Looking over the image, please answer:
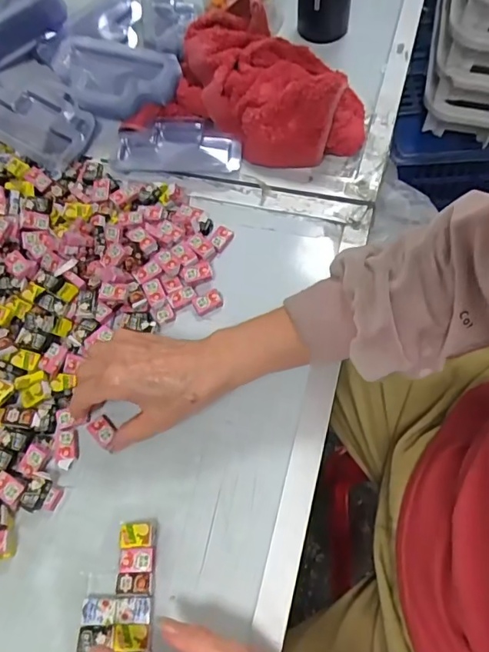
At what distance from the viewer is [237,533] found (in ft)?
1.26

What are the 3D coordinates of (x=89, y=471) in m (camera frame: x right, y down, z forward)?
(-0.129, 0.122, 0.415)

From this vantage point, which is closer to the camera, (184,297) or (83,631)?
(83,631)

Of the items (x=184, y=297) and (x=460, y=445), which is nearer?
(x=460, y=445)

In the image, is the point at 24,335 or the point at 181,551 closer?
the point at 181,551

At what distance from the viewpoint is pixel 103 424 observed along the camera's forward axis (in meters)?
0.42

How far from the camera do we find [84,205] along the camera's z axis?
1.632ft

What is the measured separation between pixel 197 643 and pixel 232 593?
0.05 metres

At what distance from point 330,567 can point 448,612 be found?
666mm

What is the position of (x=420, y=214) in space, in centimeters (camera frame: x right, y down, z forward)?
(20.9, -13.3, 59.0)

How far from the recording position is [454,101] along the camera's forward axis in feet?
2.47

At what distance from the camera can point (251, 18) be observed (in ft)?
1.81

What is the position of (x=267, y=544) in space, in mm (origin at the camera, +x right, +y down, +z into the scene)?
(17, 166, 378)

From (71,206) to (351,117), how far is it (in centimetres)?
30.1

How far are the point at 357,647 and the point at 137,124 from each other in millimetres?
561

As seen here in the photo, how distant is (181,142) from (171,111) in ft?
0.11

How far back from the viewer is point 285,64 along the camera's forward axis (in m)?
0.53

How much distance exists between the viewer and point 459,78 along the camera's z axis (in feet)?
2.36

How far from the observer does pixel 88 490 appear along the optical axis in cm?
40.9

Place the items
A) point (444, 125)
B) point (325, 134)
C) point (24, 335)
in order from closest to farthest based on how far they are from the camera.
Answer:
point (24, 335)
point (325, 134)
point (444, 125)

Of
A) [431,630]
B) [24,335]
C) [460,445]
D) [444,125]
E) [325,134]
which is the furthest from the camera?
[444,125]

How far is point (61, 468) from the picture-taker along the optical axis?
0.42 m
